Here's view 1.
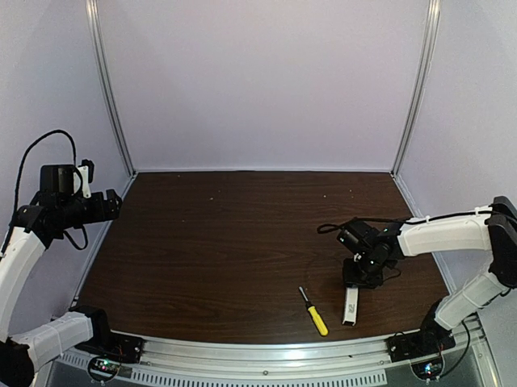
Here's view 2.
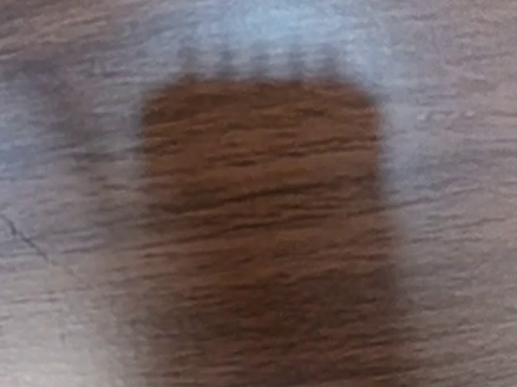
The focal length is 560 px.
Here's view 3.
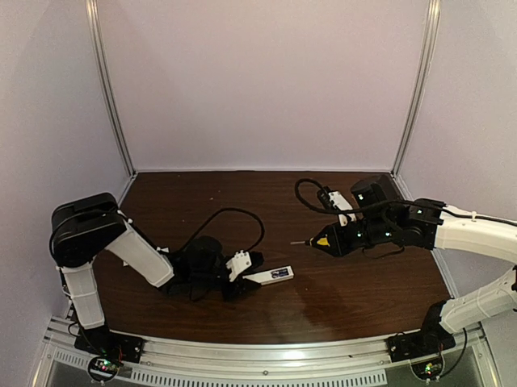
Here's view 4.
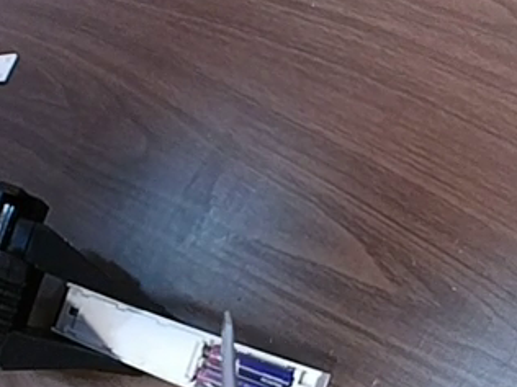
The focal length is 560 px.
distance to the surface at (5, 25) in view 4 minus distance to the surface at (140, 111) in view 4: 4.3 in
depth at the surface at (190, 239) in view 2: 3.3 in
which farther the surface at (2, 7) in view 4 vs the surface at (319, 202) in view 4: the surface at (2, 7) in view 4
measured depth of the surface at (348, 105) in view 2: 3.2 in
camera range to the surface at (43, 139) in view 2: 3.2 in
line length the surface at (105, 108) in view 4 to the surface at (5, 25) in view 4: 7.6 in
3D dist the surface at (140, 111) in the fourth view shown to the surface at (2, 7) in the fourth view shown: 10.0 in
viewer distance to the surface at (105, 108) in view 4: 14.9 in
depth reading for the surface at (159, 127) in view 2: 3.2 in
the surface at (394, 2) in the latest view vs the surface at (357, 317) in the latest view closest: the surface at (357, 317) in the latest view
